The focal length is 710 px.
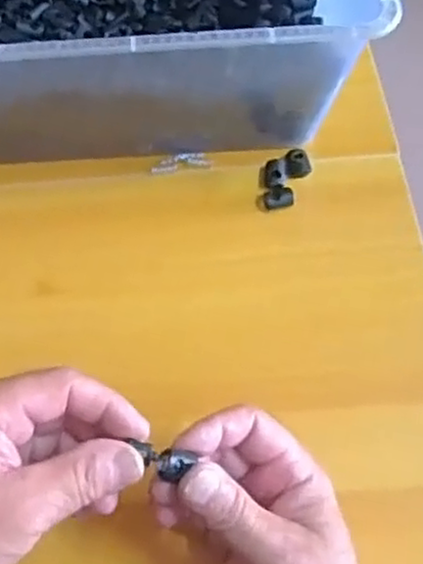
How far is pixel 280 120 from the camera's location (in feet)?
1.695

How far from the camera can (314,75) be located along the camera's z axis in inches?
17.89

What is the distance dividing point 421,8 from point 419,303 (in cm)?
91.9

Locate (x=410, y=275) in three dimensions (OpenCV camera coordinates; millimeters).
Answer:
(127, -5, 474)

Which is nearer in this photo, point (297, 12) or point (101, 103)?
point (101, 103)

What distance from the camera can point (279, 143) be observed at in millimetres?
521

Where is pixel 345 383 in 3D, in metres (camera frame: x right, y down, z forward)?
(0.083, 0.063, 0.468)

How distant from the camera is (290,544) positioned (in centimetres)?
34.5

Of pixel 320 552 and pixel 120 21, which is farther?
pixel 120 21

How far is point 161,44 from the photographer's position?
1.263ft

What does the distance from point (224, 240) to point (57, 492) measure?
23.4 centimetres

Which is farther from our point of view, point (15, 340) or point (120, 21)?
point (120, 21)

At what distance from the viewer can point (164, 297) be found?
19.11 inches

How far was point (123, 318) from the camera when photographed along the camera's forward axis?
0.479 m

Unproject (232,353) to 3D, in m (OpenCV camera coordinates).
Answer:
(0.013, 0.047, 0.480)

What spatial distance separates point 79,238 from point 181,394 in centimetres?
12.6

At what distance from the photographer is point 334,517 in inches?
14.36

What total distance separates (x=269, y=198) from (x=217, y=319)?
3.65 inches

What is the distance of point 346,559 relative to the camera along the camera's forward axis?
1.168 feet

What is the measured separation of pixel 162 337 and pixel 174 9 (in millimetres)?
275

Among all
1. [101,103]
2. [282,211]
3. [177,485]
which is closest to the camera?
[177,485]

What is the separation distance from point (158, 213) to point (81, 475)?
226 mm

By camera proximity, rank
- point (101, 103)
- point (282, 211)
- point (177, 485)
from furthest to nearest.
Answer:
point (282, 211)
point (101, 103)
point (177, 485)
